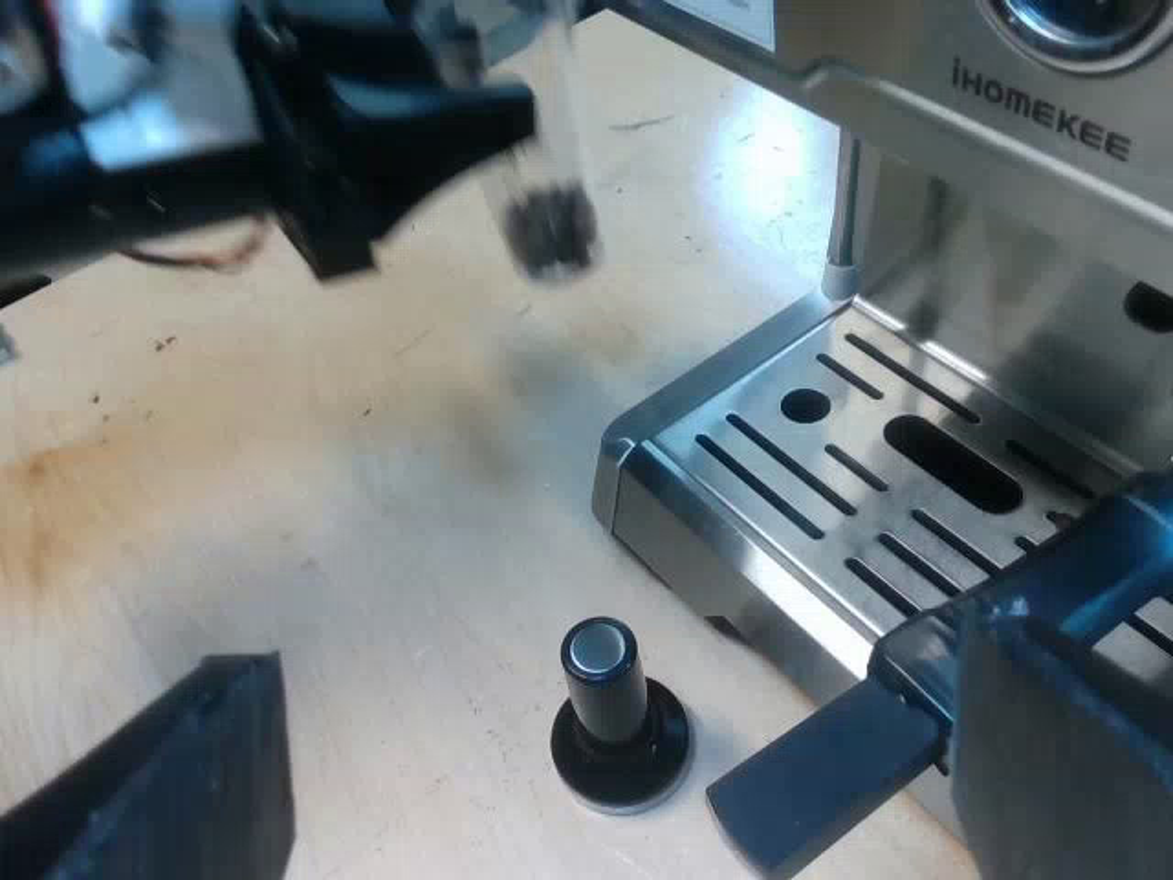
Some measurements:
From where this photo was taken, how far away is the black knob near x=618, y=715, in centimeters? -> 37.0 centimeters
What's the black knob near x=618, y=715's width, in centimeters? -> 4.6 centimeters
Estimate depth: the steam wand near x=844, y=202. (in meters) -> 0.406 meters
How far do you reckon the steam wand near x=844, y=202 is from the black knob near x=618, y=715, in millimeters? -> 199 millimeters
